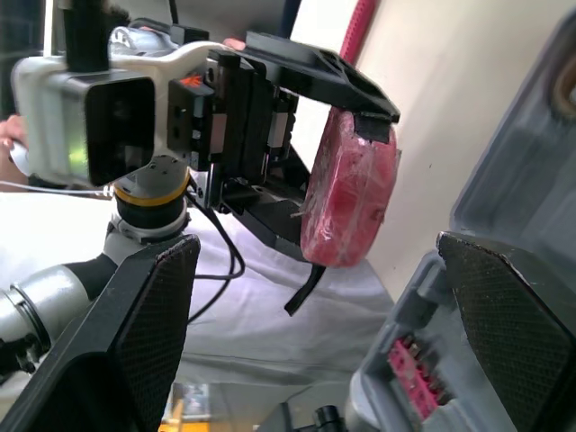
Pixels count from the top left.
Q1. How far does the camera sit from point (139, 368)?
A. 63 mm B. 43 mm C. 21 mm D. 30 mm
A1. A

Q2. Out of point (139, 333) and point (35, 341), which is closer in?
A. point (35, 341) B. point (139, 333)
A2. B

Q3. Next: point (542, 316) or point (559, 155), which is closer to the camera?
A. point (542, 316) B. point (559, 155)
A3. A

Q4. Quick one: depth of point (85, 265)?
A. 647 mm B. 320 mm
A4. B

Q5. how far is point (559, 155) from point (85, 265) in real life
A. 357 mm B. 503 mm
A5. A

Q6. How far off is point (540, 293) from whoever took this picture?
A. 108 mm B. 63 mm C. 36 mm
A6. B

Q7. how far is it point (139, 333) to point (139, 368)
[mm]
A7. 6 mm

